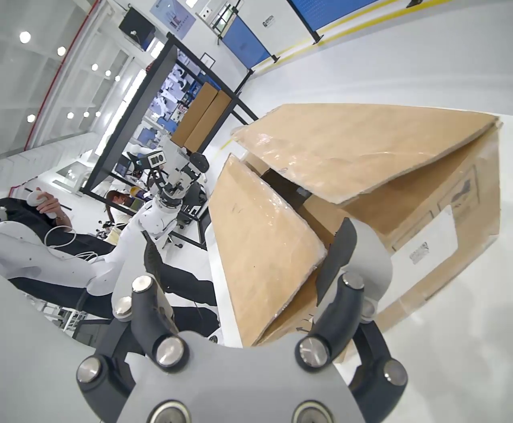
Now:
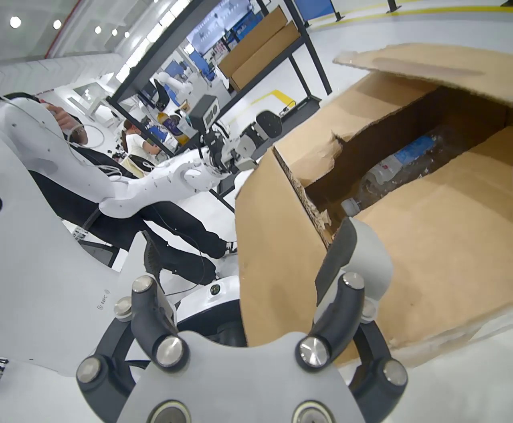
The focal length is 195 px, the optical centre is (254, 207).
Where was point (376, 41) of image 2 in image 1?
[313, 71]
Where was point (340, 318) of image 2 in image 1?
on the gripper
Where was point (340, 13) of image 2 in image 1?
[276, 55]
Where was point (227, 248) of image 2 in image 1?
hidden
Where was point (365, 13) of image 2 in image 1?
[299, 48]
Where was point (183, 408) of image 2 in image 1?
on the gripper
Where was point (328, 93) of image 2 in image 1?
hidden
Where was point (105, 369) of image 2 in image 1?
on the gripper
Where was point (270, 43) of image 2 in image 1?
[210, 109]
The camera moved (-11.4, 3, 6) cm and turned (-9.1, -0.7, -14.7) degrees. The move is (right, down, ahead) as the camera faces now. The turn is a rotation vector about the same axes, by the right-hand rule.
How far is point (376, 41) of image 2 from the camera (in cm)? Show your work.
Same point in image 1: (313, 71)
Lens distortion: too large to triangulate
Depth by eye ≈ 181.0 cm
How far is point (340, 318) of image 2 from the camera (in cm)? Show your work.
Same point in image 1: it moves with the camera, so can't triangulate
Depth by eye ≈ 6.4 cm
